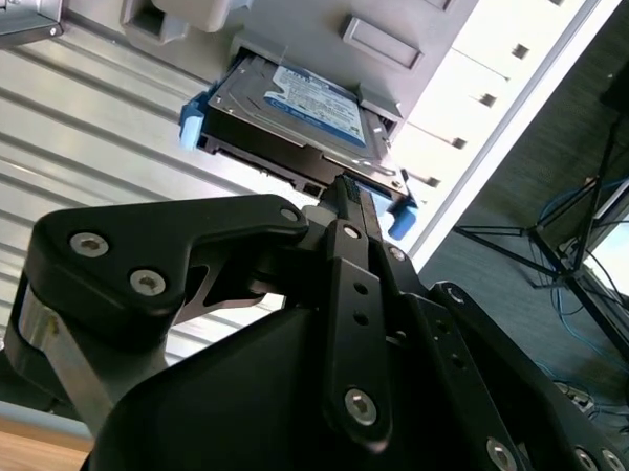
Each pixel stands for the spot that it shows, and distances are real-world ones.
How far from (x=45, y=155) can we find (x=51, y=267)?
1.154 ft

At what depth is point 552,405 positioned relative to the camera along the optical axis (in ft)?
0.28

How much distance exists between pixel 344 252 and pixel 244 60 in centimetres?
18.8

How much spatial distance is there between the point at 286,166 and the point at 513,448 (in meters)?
0.15

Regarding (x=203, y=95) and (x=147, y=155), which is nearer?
(x=203, y=95)

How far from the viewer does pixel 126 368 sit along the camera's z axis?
0.07 meters

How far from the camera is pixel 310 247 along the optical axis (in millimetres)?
112

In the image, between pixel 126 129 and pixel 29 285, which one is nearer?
pixel 29 285

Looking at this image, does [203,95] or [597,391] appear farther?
[597,391]

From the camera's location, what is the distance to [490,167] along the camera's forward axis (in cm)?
35.5

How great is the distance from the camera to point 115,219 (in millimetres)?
83

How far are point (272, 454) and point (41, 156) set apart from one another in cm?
38.9

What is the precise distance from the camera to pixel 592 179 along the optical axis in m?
1.12

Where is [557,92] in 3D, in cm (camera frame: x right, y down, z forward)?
(65.7, -38.8, 110.4)

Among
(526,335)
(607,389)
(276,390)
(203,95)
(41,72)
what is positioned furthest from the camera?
(607,389)

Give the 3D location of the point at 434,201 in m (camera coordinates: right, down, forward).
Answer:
(0.109, -0.031, 0.374)

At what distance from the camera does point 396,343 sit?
9.2cm

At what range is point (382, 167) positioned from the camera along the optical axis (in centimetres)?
20.6

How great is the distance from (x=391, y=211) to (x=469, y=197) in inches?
7.81

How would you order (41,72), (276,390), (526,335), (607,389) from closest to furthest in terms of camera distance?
(276,390) < (41,72) < (526,335) < (607,389)

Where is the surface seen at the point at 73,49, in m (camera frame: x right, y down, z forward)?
(-0.182, -0.141, 0.310)

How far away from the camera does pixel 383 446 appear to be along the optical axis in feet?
0.20

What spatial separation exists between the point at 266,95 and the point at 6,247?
351 millimetres
